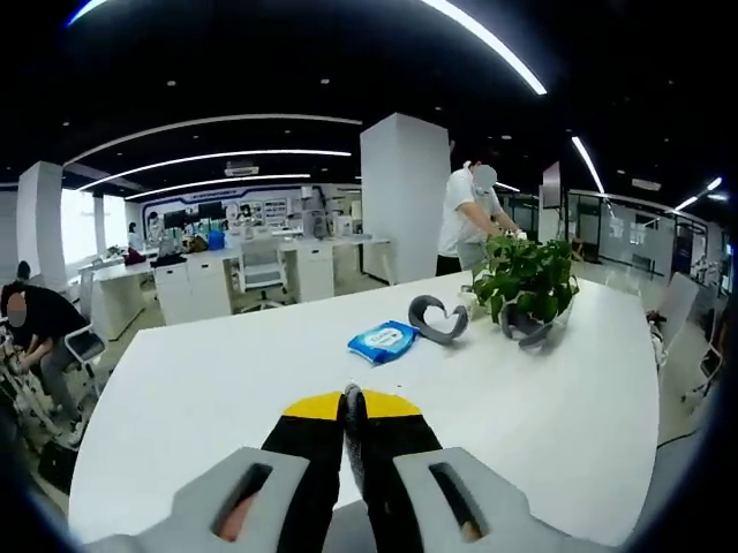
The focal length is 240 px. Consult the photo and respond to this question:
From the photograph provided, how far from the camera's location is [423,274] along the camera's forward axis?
3423mm

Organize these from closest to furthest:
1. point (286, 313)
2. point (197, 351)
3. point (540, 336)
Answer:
point (540, 336) < point (197, 351) < point (286, 313)

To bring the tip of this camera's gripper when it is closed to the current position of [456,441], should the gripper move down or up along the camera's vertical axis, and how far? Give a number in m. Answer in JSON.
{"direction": "down", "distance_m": 0.210}

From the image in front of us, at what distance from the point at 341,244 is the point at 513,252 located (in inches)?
92.27

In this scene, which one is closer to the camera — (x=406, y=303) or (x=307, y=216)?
(x=406, y=303)

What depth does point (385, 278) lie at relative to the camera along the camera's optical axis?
365.4 cm

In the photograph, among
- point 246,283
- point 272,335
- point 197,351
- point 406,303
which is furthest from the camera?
point 246,283

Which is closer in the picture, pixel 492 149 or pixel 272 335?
pixel 272 335

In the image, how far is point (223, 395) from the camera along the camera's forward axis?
411 mm

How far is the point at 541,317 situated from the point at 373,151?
366.0 cm

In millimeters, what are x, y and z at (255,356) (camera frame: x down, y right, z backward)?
(196, -273, -568)

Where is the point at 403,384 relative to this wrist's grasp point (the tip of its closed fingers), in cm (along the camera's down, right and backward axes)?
(16.7, 8.9, -35.0)

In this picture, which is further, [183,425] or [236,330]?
[236,330]

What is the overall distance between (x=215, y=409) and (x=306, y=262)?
2.31 metres

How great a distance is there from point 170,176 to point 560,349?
7.43 meters

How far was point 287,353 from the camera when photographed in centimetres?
59.5

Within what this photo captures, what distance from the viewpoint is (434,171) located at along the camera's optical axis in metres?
3.26

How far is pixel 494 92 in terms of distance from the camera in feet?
6.95

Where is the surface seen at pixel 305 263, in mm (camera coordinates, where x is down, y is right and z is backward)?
(-184, -610, -2600)

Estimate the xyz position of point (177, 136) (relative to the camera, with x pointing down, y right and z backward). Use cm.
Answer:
(-254.9, -326.7, -282.4)

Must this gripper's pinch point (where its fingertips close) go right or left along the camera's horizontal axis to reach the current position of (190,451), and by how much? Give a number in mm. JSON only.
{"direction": "left", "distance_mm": 281}

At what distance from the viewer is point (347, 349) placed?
617mm

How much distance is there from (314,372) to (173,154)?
5.56 metres

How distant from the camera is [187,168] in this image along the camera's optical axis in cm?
457.2

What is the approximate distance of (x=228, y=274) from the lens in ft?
7.69

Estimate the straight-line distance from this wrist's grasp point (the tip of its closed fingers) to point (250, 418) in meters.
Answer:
0.37

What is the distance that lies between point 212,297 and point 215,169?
4791 mm
